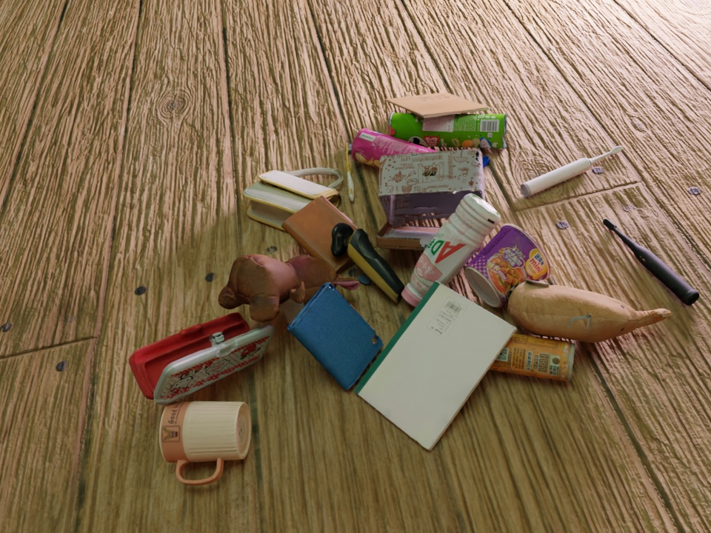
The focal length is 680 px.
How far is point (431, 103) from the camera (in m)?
1.412
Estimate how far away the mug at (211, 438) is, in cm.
93.7
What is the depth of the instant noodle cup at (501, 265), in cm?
107.2
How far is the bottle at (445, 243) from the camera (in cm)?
106.6
